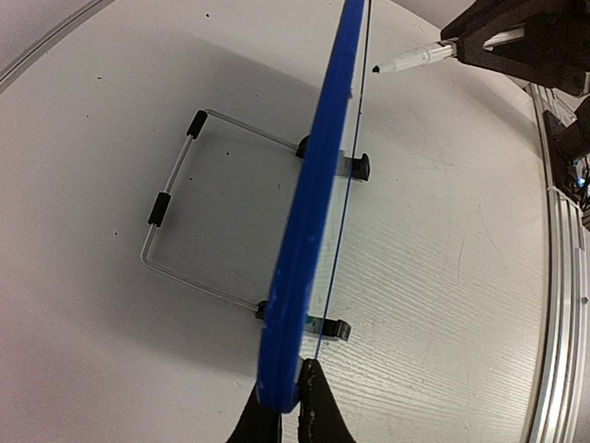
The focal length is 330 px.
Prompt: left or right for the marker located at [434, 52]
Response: Right

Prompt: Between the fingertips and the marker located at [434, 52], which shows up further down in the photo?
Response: The fingertips

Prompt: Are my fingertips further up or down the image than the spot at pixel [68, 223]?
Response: Down

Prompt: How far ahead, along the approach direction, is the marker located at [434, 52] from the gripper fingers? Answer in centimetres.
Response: 10.1 cm

